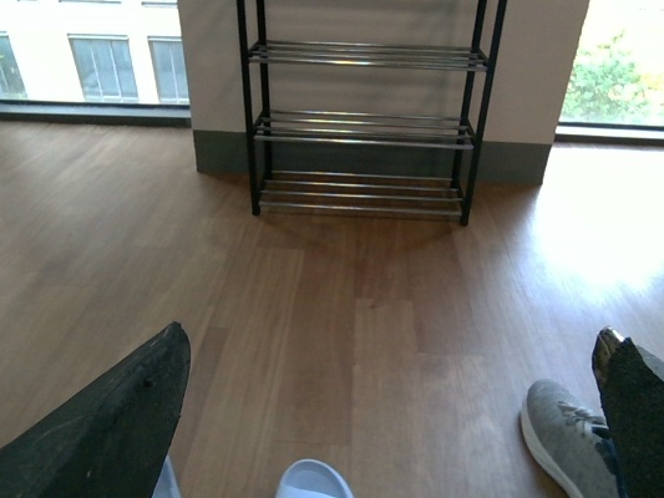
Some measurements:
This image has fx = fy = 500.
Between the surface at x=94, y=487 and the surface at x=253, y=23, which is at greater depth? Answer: the surface at x=253, y=23
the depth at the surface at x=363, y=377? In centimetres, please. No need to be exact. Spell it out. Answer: seventy-five centimetres
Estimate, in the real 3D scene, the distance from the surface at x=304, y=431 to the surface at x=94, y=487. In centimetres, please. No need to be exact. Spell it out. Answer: sixty-four centimetres
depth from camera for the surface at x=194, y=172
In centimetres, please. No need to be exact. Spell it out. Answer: one hundred thirty-four centimetres
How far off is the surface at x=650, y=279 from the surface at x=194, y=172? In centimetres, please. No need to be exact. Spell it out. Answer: one hundred nine centimetres
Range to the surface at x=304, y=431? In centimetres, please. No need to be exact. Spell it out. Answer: sixty-seven centimetres
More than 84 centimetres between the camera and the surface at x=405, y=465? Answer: no
